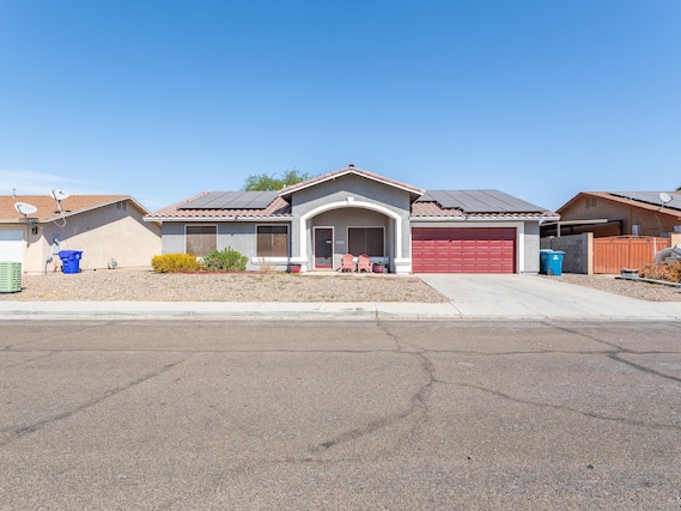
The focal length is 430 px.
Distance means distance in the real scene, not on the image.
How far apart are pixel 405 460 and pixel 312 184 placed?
17931 millimetres

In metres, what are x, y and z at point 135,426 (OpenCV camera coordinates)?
(-1.93, 1.61, 4.04)

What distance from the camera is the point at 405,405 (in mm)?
4612

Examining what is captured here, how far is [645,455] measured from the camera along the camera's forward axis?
11.5 ft

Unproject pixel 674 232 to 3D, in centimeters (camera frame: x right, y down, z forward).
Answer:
(1643, -112, 2121)

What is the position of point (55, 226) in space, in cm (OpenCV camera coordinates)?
(-1524, -154, 2292)

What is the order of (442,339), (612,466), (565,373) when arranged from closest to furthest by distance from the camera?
(612,466) < (565,373) < (442,339)

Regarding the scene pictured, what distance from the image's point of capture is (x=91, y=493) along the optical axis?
294 cm

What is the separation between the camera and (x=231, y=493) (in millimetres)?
2936

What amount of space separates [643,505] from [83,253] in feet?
84.7

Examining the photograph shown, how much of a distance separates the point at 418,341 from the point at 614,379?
3125 mm

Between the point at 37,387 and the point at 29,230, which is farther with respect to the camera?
the point at 29,230

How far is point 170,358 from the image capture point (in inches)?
259

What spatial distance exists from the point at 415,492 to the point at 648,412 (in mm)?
2992

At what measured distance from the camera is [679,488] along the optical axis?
9.90 ft

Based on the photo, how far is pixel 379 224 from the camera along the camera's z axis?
22.3 metres

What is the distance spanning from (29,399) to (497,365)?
5.89m

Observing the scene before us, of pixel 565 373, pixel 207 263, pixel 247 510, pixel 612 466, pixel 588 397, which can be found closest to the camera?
pixel 247 510

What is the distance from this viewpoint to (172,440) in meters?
3.73

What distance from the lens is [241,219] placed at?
2139cm

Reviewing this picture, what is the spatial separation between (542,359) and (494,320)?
3.90 m

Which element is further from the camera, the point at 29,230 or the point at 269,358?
the point at 29,230

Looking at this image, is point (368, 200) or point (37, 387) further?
point (368, 200)
